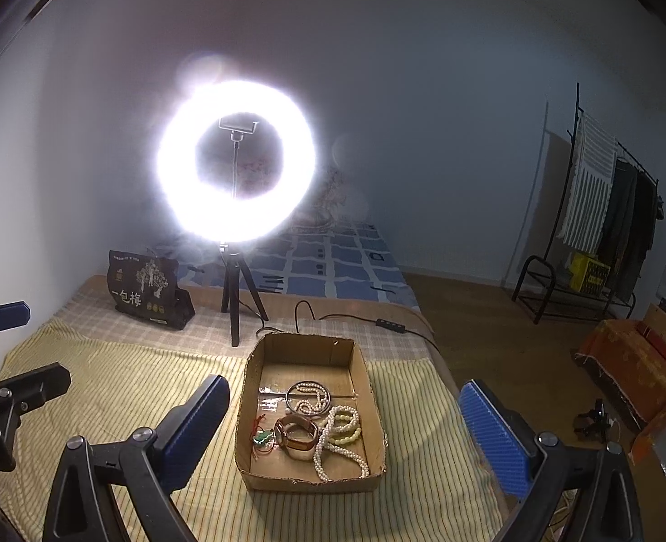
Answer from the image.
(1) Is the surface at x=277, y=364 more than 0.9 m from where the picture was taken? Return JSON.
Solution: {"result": false}
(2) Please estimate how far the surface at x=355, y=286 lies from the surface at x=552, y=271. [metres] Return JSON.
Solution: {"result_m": 1.39}
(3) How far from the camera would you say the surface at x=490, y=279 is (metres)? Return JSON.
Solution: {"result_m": 1.95}
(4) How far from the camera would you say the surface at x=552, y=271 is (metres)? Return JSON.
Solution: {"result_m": 1.35}
